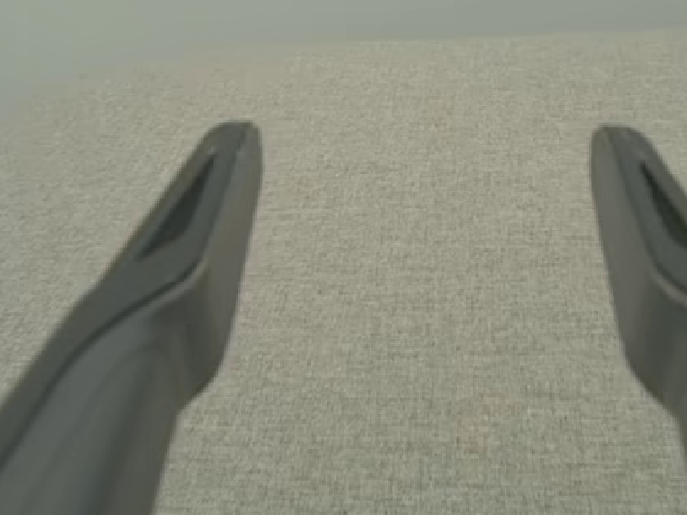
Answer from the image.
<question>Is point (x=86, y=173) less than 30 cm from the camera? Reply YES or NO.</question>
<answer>NO</answer>
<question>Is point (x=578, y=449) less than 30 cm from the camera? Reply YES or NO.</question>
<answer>YES</answer>
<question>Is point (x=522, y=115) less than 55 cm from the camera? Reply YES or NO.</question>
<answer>YES</answer>
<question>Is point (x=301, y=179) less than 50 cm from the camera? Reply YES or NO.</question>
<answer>YES</answer>
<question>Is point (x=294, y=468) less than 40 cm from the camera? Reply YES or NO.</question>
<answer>YES</answer>
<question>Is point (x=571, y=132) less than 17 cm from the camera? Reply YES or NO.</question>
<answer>NO</answer>
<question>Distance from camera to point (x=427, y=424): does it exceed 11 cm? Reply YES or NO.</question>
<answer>YES</answer>
